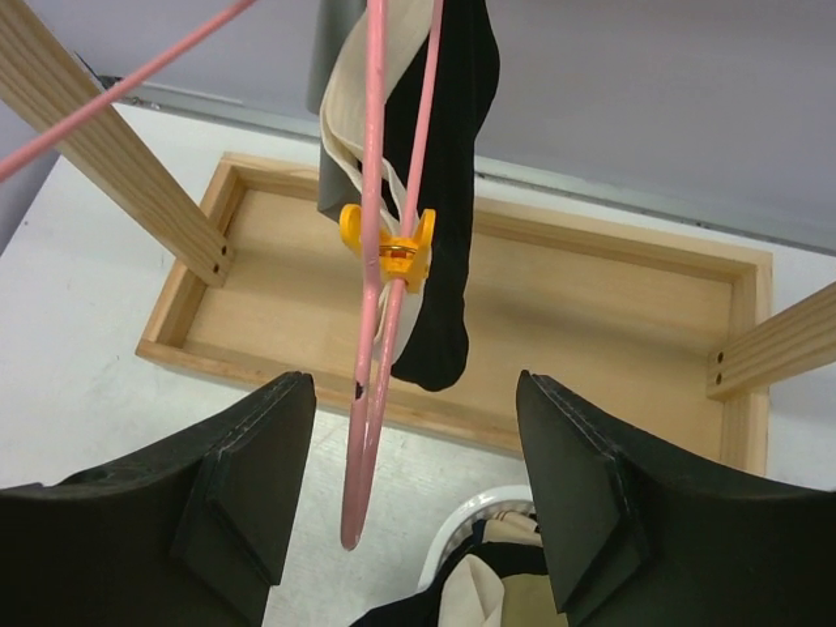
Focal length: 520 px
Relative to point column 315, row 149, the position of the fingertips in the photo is lower.
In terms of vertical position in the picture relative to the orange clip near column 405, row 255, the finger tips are further down.
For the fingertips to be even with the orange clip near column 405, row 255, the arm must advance 0.04 m.
